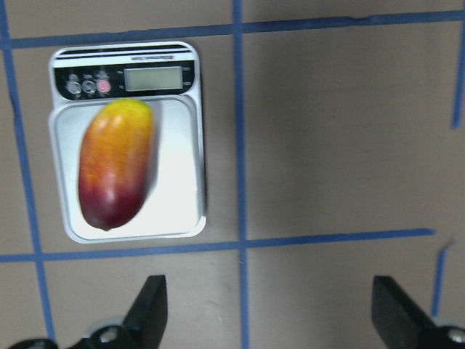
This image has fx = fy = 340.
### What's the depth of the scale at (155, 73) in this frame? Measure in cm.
33.3

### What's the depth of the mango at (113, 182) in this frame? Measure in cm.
30.8

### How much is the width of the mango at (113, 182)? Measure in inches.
2.6

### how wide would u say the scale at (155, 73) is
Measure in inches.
6.1

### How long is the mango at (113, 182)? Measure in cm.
12.1

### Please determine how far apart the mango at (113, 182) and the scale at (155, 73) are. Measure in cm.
11.4

